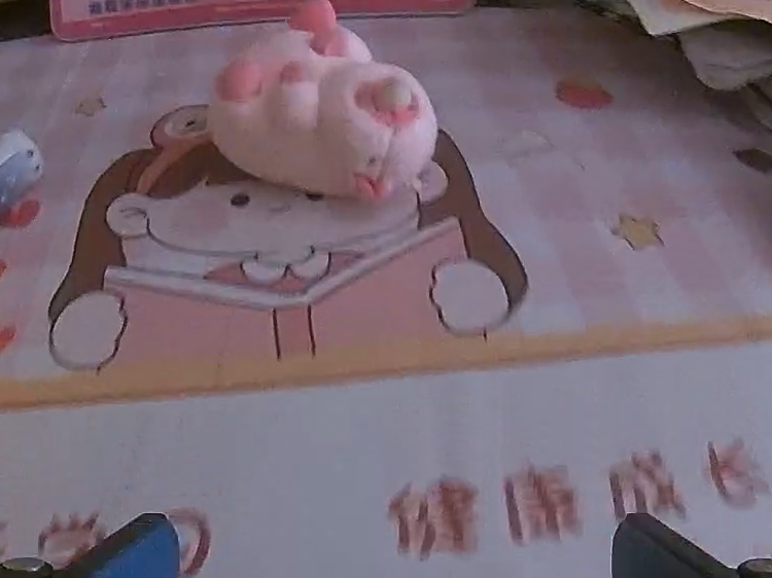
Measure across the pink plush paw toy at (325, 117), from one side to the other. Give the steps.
Real size ≈ 7.6 cm
Edges: (269, 181), (376, 62)
Size in the image = sqrt((376 - 269)^2 + (181 - 62)^2) = 160 px
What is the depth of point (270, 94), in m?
0.330
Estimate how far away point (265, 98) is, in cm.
33.0
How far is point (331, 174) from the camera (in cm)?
34.7
